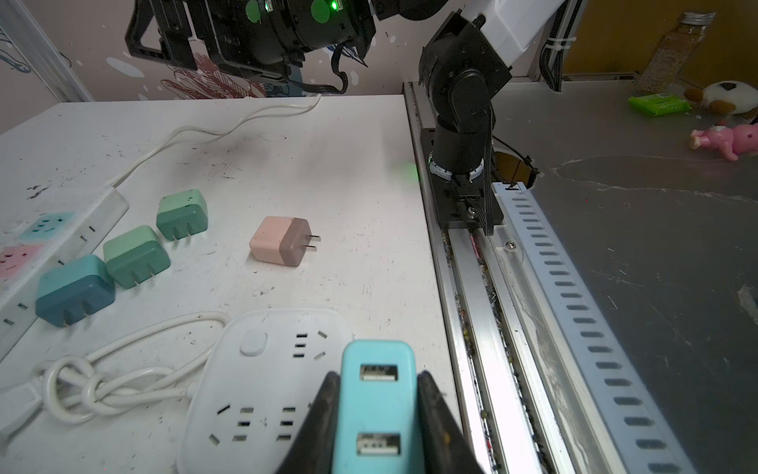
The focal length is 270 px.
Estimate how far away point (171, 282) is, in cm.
25.4
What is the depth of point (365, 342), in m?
0.092
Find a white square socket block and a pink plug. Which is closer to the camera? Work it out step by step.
White square socket block: at (263, 382), depth: about 16.8 cm
Pink plug: at (280, 239), depth: about 24.9 cm
Depths: 16.8 < 24.9
Closer: white square socket block
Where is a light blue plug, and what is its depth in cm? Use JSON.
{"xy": [378, 394], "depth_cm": 8.2}
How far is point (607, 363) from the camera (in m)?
0.198
